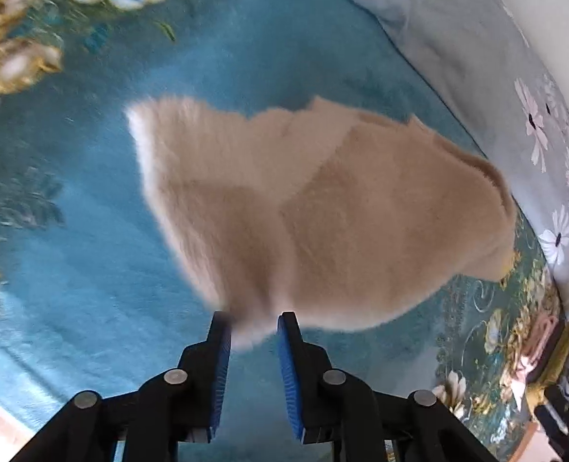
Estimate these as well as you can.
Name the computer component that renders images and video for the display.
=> The graphics card (GPU)
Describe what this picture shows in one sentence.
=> A black two-fingered gripper reaches toward a fuzzy beige cloth lying on a teal floral fabric, with a grey floral fabric in the upper right corner.
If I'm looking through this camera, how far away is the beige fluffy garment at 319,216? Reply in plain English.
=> I'd estimate 0.192 m.
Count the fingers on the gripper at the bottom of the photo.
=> Two
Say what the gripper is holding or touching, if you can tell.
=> It seems to be at the edge of the beige cloth, but a firm grip isn't clear.
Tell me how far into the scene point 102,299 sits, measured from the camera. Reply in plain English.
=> It's about 0.166 m away.
